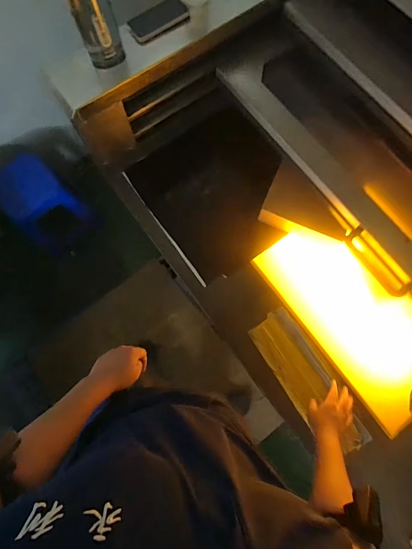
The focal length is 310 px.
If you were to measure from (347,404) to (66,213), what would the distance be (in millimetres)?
1587

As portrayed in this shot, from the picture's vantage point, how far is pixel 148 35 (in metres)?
0.834

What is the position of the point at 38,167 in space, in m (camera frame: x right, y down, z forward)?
(-0.856, -0.545, 1.572)

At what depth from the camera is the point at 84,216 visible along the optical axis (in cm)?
171.4

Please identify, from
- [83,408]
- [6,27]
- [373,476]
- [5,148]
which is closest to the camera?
[83,408]

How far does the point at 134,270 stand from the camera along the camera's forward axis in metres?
1.813

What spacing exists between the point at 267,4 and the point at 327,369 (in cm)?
103.2

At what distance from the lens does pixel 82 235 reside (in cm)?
173.4

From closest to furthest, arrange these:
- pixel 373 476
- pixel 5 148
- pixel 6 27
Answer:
pixel 373 476 → pixel 6 27 → pixel 5 148

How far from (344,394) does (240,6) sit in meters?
1.128

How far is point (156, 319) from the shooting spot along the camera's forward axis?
177.0 cm

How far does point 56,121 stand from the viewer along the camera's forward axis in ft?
5.445

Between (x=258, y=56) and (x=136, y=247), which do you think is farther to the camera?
(x=136, y=247)

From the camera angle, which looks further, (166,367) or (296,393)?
(166,367)

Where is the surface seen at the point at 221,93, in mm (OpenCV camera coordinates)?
(49, -552, 940)

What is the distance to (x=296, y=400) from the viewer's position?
84.1cm

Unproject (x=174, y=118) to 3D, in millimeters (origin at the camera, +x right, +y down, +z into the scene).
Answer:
(-104, -505, 997)

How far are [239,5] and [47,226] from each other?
4.426ft

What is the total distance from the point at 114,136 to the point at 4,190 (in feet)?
3.419

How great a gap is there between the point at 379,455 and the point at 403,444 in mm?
76

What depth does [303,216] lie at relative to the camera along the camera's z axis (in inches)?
37.90

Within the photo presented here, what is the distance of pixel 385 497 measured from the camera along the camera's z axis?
80.7 centimetres
